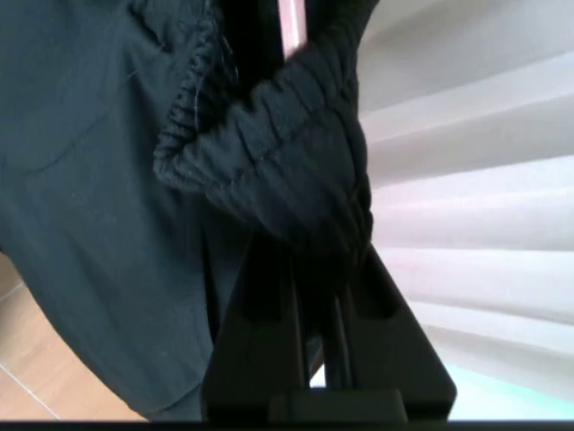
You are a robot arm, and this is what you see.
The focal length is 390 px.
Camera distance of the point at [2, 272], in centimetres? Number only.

89.0

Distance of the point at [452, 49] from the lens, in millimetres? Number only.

599

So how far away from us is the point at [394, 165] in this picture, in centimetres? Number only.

81.4

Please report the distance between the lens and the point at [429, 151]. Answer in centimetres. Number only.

73.7

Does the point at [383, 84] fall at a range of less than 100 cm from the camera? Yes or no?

yes

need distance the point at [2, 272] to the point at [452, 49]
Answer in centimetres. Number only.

104.9

